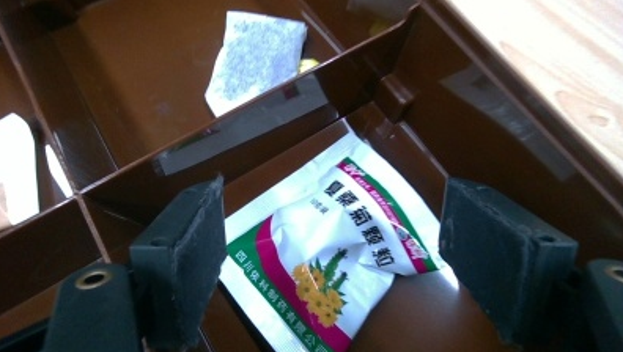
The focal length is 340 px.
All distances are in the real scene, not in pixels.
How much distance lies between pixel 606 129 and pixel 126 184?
0.217 meters

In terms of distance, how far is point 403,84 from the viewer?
147mm

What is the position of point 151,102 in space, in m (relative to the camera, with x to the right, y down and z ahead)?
(-0.075, -0.034, 0.159)

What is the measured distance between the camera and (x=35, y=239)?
3.88 inches

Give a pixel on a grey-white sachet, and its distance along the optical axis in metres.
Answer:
(257,58), 0.159 metres

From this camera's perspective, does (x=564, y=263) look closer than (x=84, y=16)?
Yes

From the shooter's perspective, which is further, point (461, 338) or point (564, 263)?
point (461, 338)

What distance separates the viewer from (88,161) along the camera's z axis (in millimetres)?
118

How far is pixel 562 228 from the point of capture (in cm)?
11.5

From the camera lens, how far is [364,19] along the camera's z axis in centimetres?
14.9

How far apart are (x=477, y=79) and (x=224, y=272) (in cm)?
11.3

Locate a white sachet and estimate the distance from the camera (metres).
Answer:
(324, 253), 0.125 metres

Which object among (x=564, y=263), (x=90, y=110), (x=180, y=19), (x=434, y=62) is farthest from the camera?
(x=180, y=19)

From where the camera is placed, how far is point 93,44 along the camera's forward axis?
16.8 centimetres

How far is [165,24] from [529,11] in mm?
201

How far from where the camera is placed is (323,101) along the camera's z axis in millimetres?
134

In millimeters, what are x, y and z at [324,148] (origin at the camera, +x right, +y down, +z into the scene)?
(6, -12, 154)

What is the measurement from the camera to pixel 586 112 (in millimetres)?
176

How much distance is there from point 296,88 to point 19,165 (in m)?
0.121
